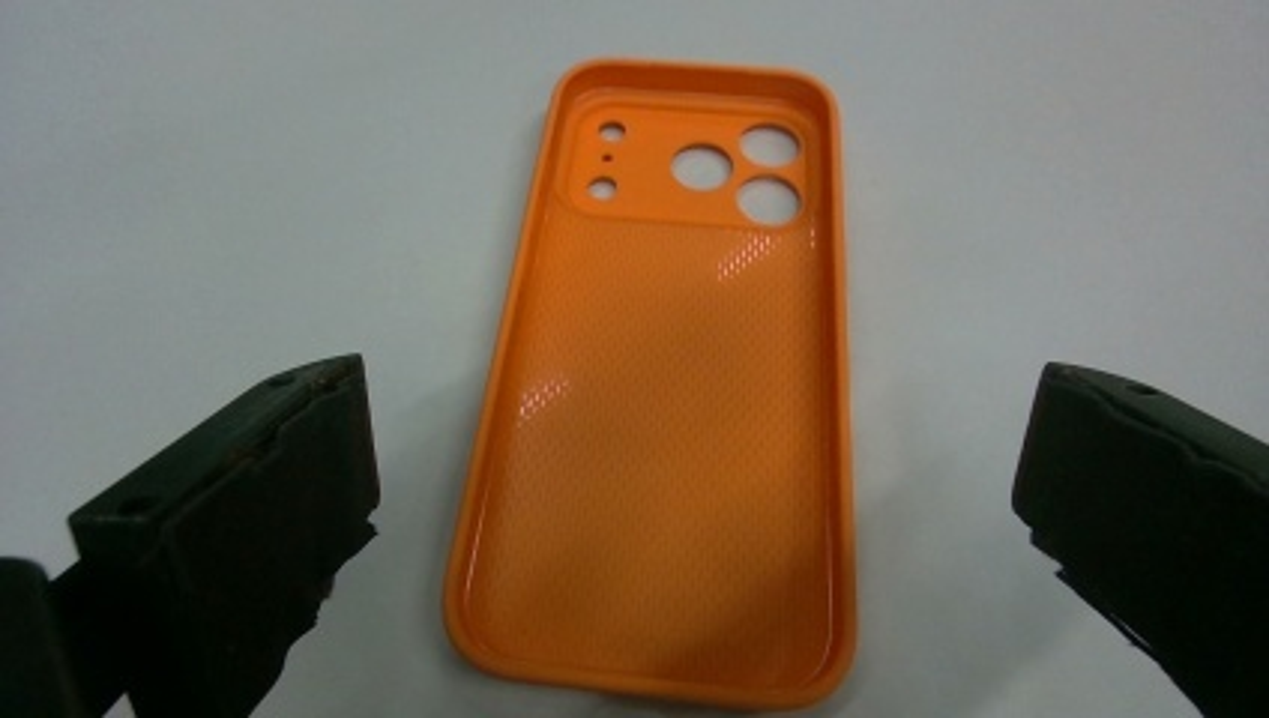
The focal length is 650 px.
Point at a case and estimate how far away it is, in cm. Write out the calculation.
Pixel: (674, 405)
Edge pixels: (488, 371), (849, 395)
Size in the image = √((849 - 488)² + (395 - 371)²) = 362 px
Real size ≈ 7.7 cm
Distance = focal length · real size / size in the image = 650 · 7.7 / 362 = 13.8 cm
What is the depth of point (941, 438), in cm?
14.1
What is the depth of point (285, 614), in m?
0.068
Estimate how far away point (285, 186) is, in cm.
17.5
